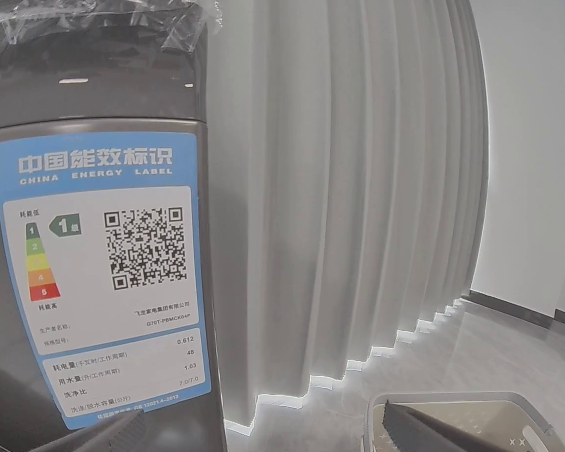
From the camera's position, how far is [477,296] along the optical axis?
1.763 metres

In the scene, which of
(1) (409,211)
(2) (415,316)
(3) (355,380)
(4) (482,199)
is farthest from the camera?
(4) (482,199)

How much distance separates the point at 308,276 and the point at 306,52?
62.1cm

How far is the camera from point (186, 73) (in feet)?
0.273

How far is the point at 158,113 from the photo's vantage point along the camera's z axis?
0.260 ft

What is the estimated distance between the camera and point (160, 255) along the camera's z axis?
8.3 centimetres

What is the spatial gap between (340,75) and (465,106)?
1.095m

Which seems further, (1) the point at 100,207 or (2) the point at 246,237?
(2) the point at 246,237

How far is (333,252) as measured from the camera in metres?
0.827

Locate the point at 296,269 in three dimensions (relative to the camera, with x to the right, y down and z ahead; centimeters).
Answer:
(3.9, 12.3, 72.3)

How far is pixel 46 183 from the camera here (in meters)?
0.061

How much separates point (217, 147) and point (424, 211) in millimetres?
1026

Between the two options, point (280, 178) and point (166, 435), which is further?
point (280, 178)

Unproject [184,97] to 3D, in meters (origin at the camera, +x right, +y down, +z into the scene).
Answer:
(-0.033, -0.046, 0.084)

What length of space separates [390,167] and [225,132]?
0.627 metres

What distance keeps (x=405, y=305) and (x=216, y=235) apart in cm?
107.6

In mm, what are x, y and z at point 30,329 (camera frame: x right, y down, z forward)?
(-85, 30, 57)

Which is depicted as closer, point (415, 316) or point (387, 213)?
point (387, 213)

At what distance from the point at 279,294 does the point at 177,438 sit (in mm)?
650

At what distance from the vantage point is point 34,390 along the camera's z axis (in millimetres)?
55

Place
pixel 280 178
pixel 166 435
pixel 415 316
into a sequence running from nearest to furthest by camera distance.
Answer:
pixel 166 435 → pixel 280 178 → pixel 415 316

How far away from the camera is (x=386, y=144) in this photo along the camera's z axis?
90.5 cm

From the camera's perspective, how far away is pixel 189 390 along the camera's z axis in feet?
0.301
